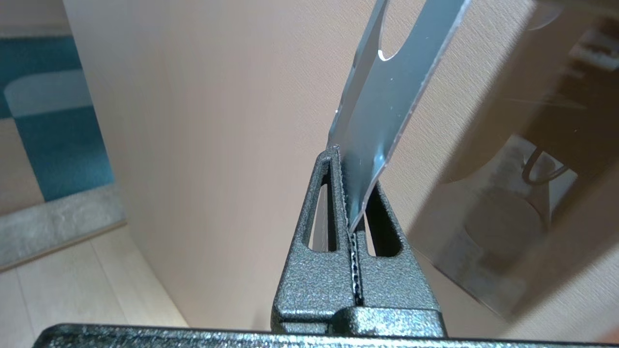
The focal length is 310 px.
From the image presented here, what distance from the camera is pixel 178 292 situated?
2.803ft

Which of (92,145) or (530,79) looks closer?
(530,79)

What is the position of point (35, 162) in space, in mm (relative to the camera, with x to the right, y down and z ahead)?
(-1171, -51, 1313)

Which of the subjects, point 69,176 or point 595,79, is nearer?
point 595,79

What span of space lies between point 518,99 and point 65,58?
266.6cm

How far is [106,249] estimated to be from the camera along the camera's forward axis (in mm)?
1065

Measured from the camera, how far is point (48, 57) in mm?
2014

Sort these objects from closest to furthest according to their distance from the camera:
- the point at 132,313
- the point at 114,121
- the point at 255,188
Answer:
the point at 255,188
the point at 114,121
the point at 132,313

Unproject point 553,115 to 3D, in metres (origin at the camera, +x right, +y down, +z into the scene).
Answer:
(0.094, -0.023, 0.120)

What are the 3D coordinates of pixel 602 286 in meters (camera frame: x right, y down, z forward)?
(0.136, 0.052, 0.145)

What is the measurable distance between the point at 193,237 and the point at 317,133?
1.399 ft

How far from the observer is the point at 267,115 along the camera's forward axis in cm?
28.3

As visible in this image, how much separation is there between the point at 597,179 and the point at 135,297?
113.8 centimetres

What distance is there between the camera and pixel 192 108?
38.9 centimetres

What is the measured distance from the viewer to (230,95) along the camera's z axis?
31.5cm

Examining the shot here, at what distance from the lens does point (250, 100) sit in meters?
0.293

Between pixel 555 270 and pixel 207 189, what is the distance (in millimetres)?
401

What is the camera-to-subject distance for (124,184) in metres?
0.892

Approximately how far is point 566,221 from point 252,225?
312 mm

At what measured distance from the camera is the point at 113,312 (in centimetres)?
92.1

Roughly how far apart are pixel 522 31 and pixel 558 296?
5.13 inches

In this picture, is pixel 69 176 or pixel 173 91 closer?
pixel 173 91

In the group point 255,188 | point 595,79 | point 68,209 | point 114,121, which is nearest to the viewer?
point 595,79
